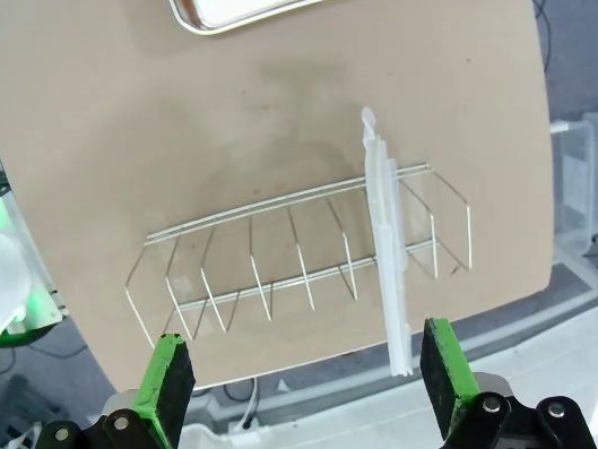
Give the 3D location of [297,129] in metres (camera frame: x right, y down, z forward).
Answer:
(-0.002, -0.092, 0.393)

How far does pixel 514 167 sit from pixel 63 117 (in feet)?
1.61

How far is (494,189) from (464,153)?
5.8cm

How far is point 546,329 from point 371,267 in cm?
170.5

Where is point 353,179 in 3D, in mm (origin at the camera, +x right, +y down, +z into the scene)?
(54, -46, 410)

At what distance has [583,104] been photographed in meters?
1.28

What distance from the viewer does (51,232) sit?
412mm

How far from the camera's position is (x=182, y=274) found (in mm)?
436

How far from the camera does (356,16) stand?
35.8cm

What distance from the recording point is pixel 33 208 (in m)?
0.40

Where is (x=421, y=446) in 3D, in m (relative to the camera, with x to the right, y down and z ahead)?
(0.466, 0.855, 1.379)

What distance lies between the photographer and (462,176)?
1.357ft

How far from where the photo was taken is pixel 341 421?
62.56 inches

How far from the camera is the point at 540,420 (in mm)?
82

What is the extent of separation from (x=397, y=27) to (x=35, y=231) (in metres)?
0.45

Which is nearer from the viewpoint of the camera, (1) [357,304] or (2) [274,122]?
(2) [274,122]

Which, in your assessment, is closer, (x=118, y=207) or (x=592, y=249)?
(x=118, y=207)

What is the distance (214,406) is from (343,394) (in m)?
0.56

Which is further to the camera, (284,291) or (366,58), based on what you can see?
(284,291)

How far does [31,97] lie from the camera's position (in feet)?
1.19

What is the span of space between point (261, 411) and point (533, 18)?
1.70 metres

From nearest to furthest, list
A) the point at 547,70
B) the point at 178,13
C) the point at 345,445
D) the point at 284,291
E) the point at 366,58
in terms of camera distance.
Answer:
1. the point at 178,13
2. the point at 366,58
3. the point at 284,291
4. the point at 547,70
5. the point at 345,445

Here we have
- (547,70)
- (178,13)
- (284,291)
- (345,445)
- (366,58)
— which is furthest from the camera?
(345,445)
